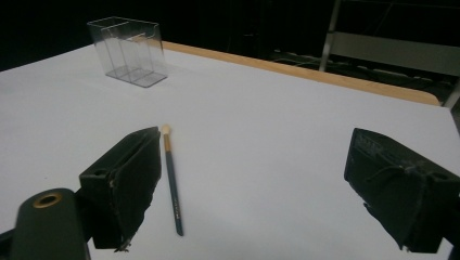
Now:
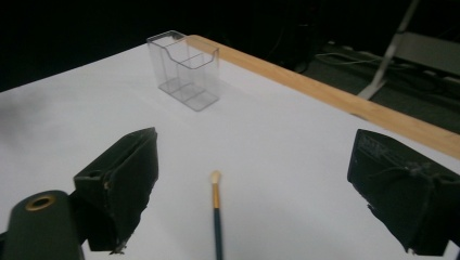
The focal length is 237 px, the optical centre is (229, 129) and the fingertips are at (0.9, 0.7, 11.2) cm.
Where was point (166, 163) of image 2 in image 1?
[123, 132]
